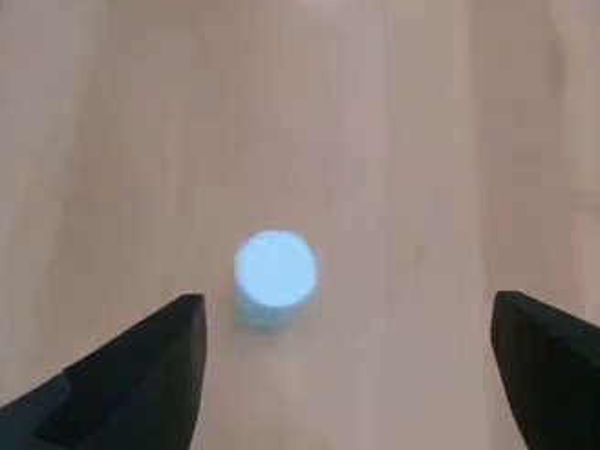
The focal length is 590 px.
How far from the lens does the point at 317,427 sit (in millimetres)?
239

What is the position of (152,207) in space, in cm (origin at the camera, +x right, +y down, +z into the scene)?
(-6.4, -0.8, 26.0)

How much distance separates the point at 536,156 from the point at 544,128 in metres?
0.018

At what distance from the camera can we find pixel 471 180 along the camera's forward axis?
0.288 metres

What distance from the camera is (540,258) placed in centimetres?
27.9

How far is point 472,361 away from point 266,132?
0.459 ft

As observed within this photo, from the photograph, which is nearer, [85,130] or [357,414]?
[357,414]

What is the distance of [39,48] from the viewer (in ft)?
0.914

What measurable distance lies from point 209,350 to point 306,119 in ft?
0.387

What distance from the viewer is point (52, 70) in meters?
0.276

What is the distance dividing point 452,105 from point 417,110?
0.064 feet

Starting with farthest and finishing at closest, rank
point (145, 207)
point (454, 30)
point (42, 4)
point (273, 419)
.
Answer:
point (454, 30) → point (42, 4) → point (145, 207) → point (273, 419)

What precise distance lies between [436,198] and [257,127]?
92 millimetres

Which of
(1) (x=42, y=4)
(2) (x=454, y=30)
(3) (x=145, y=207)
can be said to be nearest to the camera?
(3) (x=145, y=207)

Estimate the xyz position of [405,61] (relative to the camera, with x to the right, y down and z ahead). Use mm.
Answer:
(55, -85, 306)

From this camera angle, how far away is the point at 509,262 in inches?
10.84

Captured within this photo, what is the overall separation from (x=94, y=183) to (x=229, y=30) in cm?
10.4

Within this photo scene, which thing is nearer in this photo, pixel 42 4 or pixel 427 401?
pixel 427 401

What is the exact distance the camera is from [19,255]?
0.245 meters

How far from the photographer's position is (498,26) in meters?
0.323

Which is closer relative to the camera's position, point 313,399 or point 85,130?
point 313,399

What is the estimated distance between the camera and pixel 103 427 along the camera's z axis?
62mm

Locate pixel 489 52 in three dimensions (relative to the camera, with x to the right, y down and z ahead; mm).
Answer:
(102, -93, 316)
